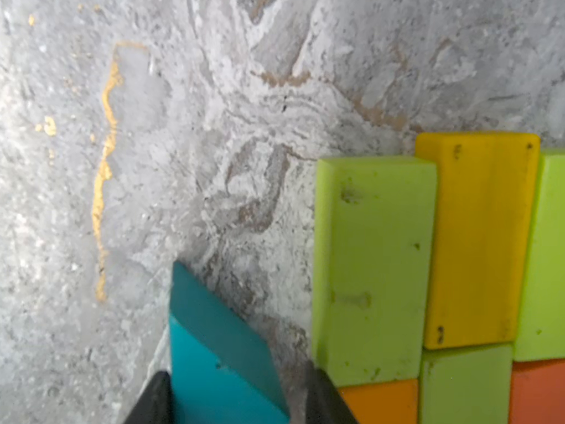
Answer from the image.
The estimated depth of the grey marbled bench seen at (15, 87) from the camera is 8.6 cm.
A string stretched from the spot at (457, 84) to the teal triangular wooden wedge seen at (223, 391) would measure 10.3 cm.
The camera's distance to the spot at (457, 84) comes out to 11.6 cm.
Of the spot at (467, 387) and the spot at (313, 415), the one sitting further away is the spot at (467, 387).
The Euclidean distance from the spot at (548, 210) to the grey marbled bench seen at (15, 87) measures 15.0 cm.
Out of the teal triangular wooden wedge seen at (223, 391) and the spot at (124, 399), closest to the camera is the teal triangular wooden wedge seen at (223, 391).
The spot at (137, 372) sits 11.5 cm from the camera.
